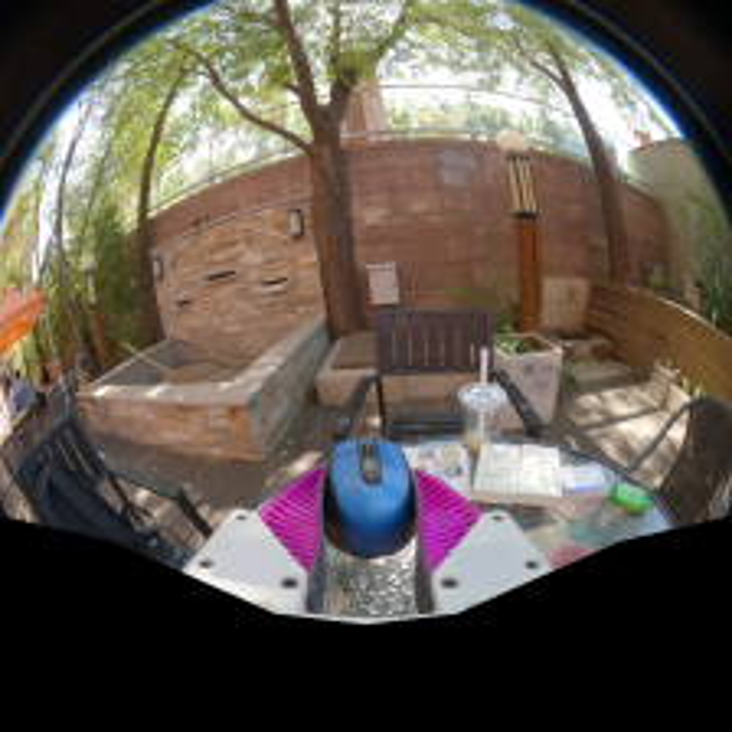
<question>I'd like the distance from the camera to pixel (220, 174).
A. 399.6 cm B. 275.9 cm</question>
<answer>B</answer>
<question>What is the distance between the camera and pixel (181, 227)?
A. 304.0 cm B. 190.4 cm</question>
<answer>A</answer>
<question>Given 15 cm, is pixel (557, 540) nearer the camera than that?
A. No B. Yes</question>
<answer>A</answer>
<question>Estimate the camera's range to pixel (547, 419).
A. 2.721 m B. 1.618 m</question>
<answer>B</answer>
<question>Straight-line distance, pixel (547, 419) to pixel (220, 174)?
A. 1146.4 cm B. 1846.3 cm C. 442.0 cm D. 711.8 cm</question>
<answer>C</answer>
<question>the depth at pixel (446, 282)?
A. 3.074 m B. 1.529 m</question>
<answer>A</answer>
